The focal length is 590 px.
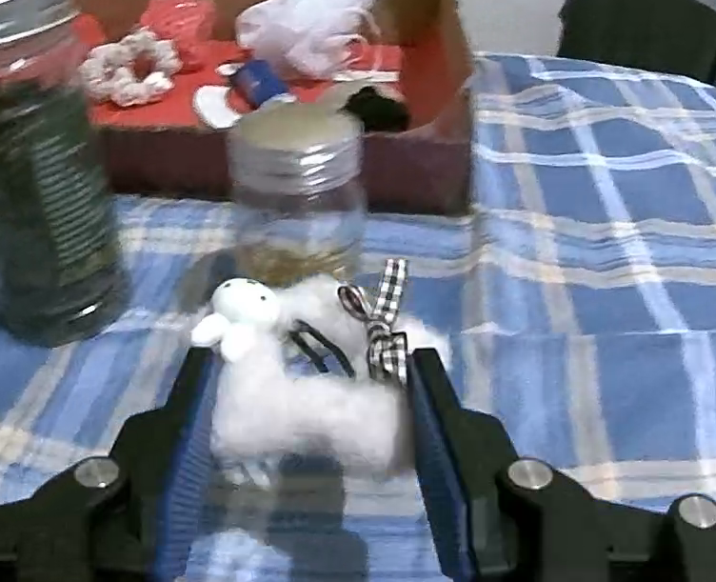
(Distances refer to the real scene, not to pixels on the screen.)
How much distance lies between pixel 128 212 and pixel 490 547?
0.765ft

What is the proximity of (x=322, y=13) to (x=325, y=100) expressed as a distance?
70mm

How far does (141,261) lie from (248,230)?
8.0 cm

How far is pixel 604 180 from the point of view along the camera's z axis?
0.303m

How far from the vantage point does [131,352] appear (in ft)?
0.656

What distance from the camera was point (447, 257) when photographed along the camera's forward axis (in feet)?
0.814

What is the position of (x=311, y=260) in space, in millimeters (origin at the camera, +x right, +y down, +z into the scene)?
(-14, -9, 181)

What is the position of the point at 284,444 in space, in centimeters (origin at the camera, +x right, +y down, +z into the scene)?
(-1.5, 3.2, 11.6)

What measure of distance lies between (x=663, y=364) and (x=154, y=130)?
23.2cm

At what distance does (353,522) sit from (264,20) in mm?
355

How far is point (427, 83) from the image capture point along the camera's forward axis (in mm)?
362

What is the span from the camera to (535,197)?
0.949ft

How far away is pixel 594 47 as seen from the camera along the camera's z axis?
1.087m

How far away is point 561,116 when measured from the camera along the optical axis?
0.356 metres

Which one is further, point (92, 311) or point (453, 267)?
point (453, 267)

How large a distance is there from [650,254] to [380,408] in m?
0.197

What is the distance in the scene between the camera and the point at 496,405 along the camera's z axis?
0.186 metres

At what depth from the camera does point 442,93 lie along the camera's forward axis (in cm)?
31.9

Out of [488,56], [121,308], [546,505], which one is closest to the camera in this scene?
[546,505]

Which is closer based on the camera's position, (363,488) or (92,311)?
(363,488)

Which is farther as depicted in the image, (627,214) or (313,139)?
(627,214)

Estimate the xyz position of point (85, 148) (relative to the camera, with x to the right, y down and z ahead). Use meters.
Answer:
(-0.090, -0.046, 0.174)

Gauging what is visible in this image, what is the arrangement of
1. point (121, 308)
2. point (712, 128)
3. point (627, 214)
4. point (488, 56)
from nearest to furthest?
point (121, 308) < point (627, 214) < point (712, 128) < point (488, 56)
